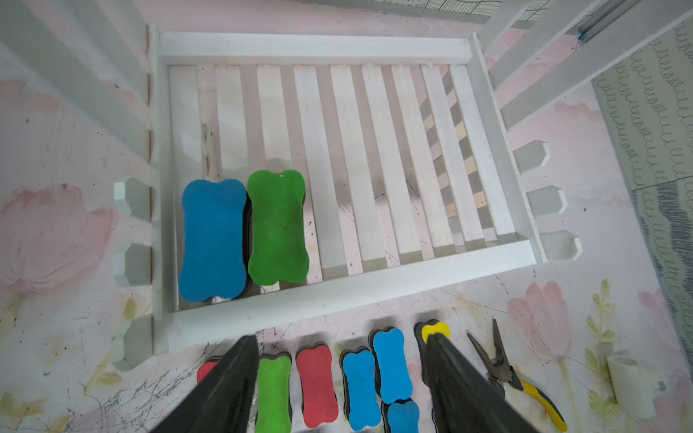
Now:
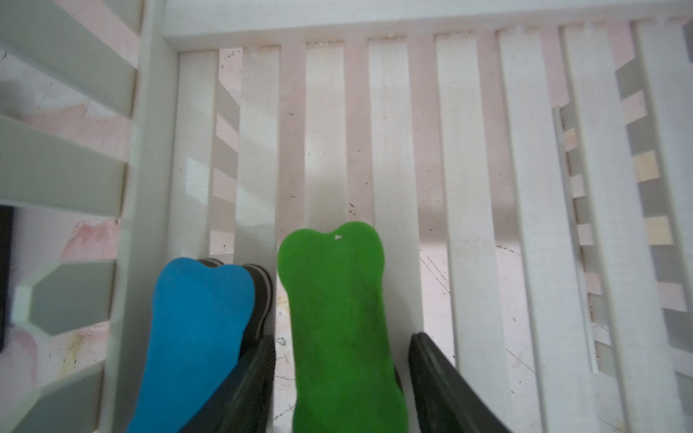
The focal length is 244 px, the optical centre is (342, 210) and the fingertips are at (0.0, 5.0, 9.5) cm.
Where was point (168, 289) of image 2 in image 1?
[190, 197]
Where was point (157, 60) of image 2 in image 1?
[160, 69]
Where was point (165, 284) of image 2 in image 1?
[188, 194]
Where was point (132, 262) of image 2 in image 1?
[161, 187]
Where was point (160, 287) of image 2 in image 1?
[185, 197]
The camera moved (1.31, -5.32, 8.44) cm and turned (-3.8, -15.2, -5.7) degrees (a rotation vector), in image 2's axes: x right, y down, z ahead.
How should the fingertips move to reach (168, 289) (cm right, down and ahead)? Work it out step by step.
Same point in image 1: (190, 197)
Lens distortion: small
Corrected for the turn = (190, 197) rotated by (3.8, 15.2, 5.7) degrees = (270, 173)
Shift in y = 173 - 289 = -116 px
Pixels from centre = 173 - 210 = -37 px
Depth = (focal length × move down - pixels from centre × move ahead) / shift = (244 × (-5.32) - (-37) × 8.44) / (-116) = (-1298.08 - (-312.28)) / (-116) = -985.8 / (-116) = 8.5 cm
Right of the camera ≈ -6.1 cm
Down from the camera ≈ 2.6 cm
Offset = (right, down, depth) - fingertips = (-6.1, 2.6, 8.5) - (0.0, 5.0, 9.5) = (-6.1, -2.4, -1.0) cm
Between the fingers? no
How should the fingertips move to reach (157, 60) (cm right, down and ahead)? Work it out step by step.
Same point in image 1: (160, 69)
Lens distortion: small
Corrected for the turn = (160, 69) rotated by (3.8, 15.2, 5.7) degrees = (254, 55)
Shift in x = 254 - 157 = 97 px
Pixels from centre = 254 - 342 = -88 px
Depth = (focal length × move right - pixels from centre × move ahead) / shift = (244 × 1.31 - (-88) × 8.44) / 97 = (319.64 - (-742.72)) / 97 = 1062.36 / 97 = 11.0 cm
Right of the camera ≈ -8.4 cm
Down from the camera ≈ -6.4 cm
Offset = (right, down, depth) - fingertips = (-8.4, -6.4, 11.0) - (0.0, 5.0, 9.5) = (-8.4, -11.4, 1.5) cm
Between the fingers? no
